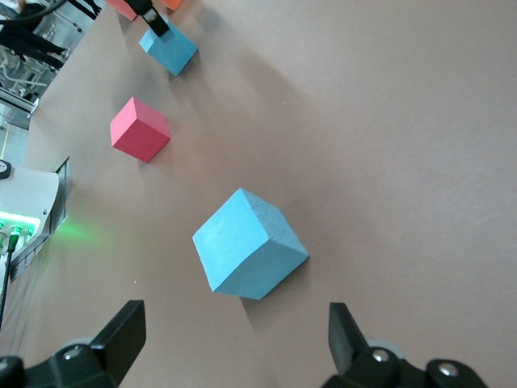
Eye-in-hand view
Prompt: Please work out how wide the red cube is. A rough figure will do.
Response: 83 mm.

Prompt: distance from camera to the red cube? A rough figure will do.
Response: 443 mm.

